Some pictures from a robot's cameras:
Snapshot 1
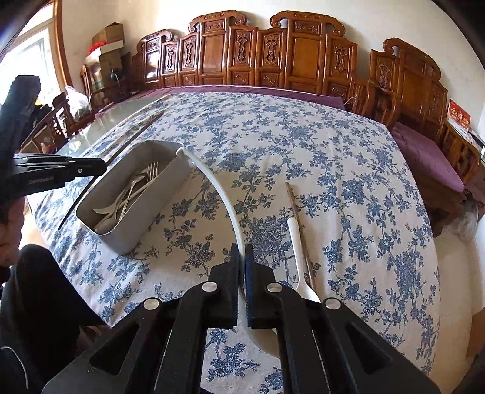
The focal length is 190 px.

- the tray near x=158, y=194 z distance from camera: 26.0 cm
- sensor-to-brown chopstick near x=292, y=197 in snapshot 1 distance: 27.9 cm
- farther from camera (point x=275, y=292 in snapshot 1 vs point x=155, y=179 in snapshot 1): Point x=155, y=179 in snapshot 1
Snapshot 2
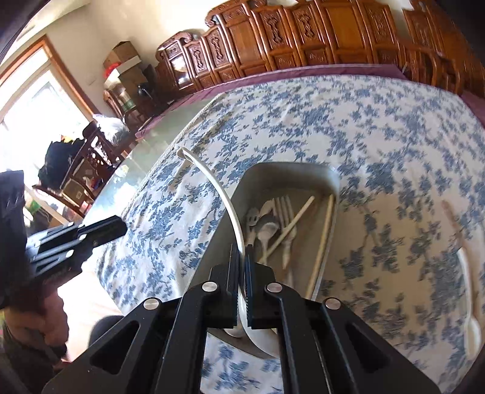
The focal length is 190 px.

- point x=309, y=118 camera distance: 35.3 cm
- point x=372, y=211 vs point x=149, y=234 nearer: Point x=372, y=211
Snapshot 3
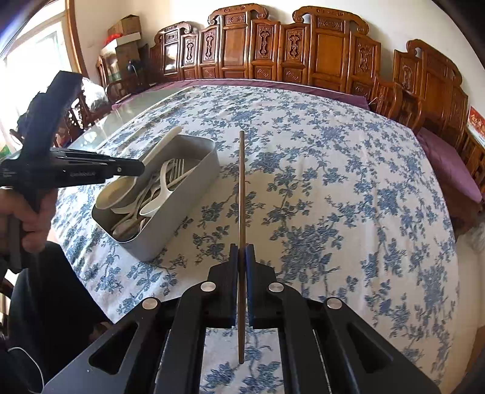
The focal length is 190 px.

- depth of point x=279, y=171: 30.5 cm
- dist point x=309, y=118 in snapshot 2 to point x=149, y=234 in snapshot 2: 41.0 cm
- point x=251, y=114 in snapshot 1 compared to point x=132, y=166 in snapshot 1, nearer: Point x=132, y=166 in snapshot 1
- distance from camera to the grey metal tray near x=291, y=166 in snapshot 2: 22.5 cm
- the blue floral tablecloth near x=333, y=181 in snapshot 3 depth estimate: 28.3 cm
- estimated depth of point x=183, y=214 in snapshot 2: 33.0 cm
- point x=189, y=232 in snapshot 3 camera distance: 24.2 cm
